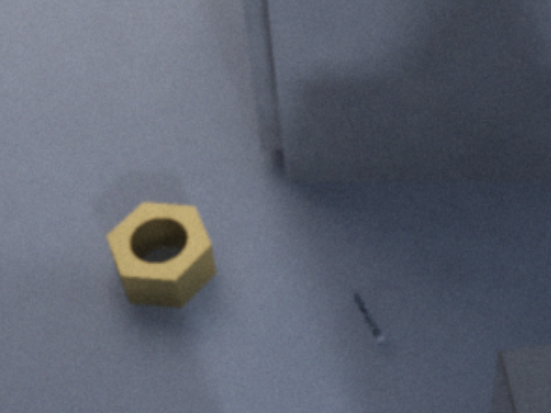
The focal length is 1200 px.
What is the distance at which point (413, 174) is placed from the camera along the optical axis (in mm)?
535

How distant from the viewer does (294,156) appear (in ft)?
1.739

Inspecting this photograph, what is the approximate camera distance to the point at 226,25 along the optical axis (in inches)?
24.17

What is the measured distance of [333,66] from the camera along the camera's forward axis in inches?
19.13

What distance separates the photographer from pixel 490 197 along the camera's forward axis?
1.739ft

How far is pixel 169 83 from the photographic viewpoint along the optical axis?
23.24 inches

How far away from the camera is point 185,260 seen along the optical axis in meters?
0.495

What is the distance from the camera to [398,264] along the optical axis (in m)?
0.511

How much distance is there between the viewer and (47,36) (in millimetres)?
618
